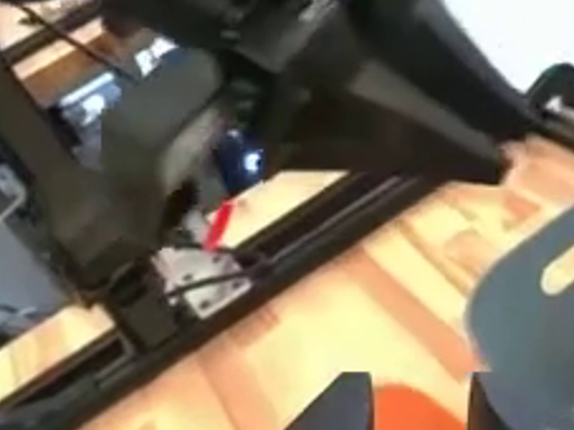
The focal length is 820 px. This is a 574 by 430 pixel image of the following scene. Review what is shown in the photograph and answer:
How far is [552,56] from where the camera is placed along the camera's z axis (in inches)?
106.23

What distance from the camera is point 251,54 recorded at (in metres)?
0.24

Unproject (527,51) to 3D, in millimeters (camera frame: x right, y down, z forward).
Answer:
(830, -558, 2827)

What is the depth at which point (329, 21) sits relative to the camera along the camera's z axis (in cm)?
24.3

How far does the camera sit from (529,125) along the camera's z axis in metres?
0.28

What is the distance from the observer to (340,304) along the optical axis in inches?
25.80

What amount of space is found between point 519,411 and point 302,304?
591 mm

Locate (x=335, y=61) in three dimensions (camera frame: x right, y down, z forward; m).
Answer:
(0.014, -0.044, 0.242)

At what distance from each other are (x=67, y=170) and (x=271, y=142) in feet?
1.22

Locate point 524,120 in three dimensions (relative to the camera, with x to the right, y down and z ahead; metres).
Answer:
(0.080, -0.032, 0.275)

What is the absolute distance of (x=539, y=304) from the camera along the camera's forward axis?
44.4 centimetres

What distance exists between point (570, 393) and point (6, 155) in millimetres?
399

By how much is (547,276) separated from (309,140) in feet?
0.81

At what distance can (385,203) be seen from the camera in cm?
71.8

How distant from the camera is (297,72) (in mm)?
236

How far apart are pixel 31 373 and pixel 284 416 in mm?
303

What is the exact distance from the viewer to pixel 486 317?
420 mm
